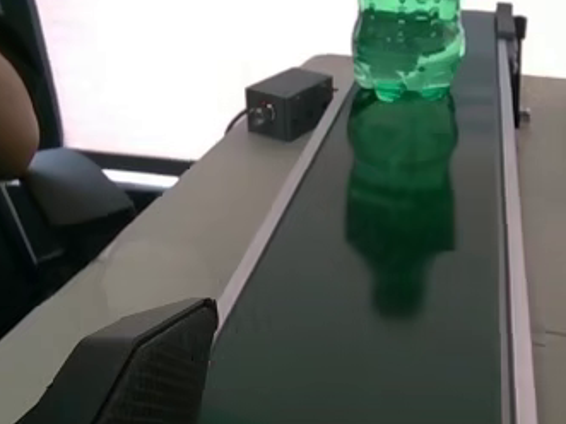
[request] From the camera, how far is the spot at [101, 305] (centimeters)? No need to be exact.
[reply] around 34 centimeters
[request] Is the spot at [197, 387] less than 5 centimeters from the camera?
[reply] no
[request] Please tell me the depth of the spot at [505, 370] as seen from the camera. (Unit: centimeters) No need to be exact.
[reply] around 18 centimeters
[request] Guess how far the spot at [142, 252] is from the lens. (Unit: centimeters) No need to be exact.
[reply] around 38 centimeters
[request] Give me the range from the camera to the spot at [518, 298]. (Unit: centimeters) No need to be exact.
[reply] around 21 centimeters
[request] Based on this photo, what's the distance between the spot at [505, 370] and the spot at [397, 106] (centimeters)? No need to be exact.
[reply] around 23 centimeters
